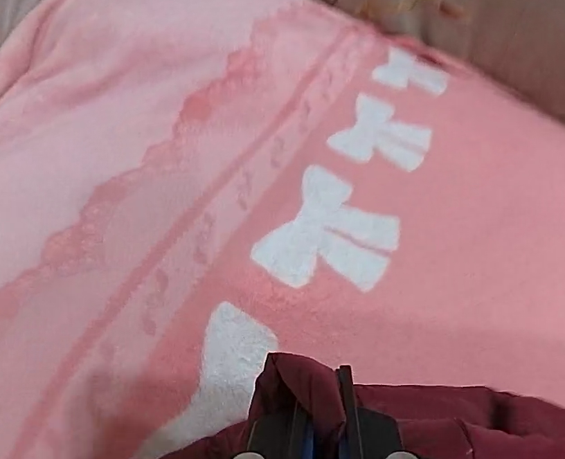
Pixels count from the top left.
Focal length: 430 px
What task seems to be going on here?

The gripper seems to be handling a dark red piece of fabric, perhaps to move or fold it.

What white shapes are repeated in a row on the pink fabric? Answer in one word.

Bows

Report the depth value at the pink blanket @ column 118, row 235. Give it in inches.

10.8 inches

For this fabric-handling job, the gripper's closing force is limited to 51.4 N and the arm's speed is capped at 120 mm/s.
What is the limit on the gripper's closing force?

51.4 N

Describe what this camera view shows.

A pink fabric with a row of white bows and a lacy printed border is spread out across most of the view. A dark red, puffy piece of fabric is at the bottom, where the dark jaws of the gripper are. A brownish surface shows at the top right.

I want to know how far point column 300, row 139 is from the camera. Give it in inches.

14.7 inches

